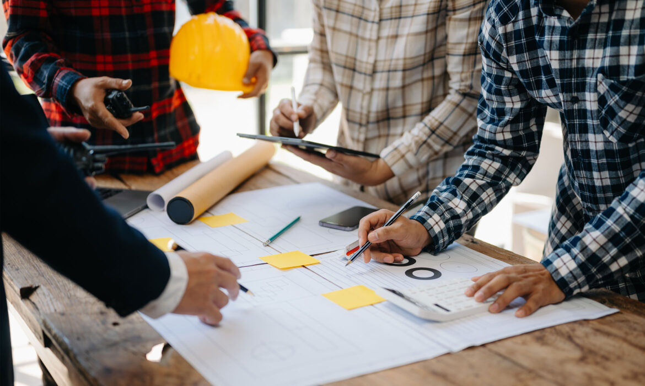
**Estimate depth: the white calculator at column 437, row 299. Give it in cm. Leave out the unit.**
111.8

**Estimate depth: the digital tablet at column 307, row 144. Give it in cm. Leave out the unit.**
145.3

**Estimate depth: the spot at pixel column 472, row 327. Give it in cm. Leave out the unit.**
107.7

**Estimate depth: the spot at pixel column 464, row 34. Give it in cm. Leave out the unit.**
151.9

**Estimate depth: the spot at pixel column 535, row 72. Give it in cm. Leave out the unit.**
126.9

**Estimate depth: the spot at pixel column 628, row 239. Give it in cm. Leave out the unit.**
113.4

